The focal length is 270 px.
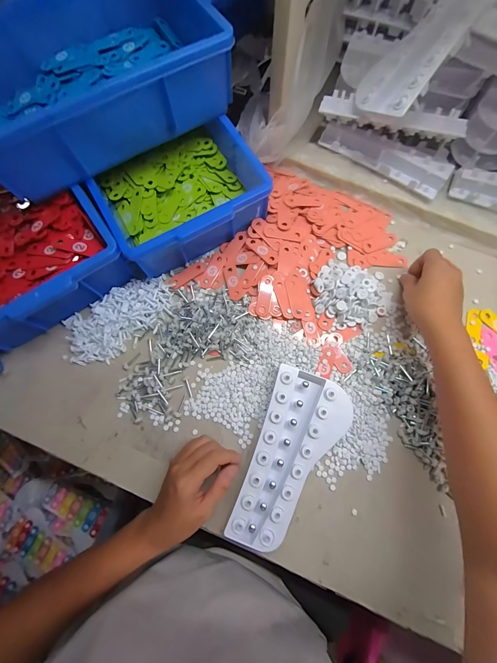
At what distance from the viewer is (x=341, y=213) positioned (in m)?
0.480

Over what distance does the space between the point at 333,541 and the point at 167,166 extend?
0.628 m

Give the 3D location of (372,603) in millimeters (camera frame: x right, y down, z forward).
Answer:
(154, 338, 330)

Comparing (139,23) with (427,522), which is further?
(139,23)

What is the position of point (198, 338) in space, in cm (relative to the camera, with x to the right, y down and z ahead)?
(-7.8, 1.1, 41.1)

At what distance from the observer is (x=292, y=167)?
1.646 feet

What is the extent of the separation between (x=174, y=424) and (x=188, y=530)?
0.132 meters

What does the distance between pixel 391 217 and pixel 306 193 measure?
0.530ft

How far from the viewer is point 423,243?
474mm

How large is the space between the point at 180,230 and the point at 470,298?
1.595ft

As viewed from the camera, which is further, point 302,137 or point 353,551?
point 302,137

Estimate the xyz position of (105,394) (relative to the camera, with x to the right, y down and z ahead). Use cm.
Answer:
(-22.1, 9.8, 41.0)

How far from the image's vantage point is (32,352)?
16.76 inches

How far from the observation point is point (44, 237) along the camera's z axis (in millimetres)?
400

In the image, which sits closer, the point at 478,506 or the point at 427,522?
the point at 478,506

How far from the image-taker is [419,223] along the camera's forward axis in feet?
1.560

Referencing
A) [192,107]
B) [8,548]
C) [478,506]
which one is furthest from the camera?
[8,548]

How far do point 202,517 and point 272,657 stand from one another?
14.4cm

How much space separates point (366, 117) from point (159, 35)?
370mm

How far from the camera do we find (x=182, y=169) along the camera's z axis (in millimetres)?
470

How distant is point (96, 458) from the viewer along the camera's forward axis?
0.378 metres

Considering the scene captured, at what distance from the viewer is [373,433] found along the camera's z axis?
15.08 inches

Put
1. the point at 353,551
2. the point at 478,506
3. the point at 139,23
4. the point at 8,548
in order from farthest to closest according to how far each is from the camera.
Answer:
the point at 8,548 → the point at 139,23 → the point at 353,551 → the point at 478,506
